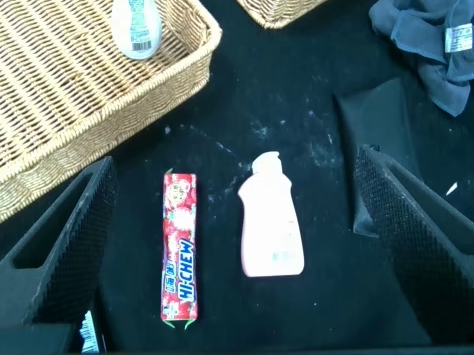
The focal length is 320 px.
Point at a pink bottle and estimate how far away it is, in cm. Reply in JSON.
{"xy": [272, 256], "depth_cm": 27.5}
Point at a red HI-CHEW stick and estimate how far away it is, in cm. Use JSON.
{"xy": [179, 303], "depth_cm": 26.5}
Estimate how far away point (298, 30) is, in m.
0.40
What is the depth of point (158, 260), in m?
0.29
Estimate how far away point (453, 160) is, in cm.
37.0
